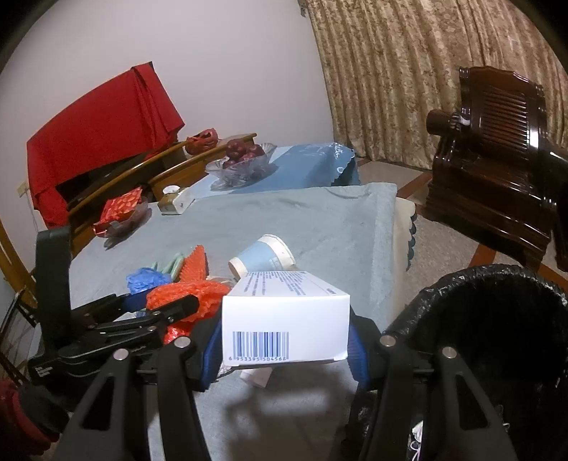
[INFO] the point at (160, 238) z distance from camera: 55.0cm.
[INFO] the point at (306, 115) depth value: 214.0cm.
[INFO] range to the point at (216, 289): 21.1cm.
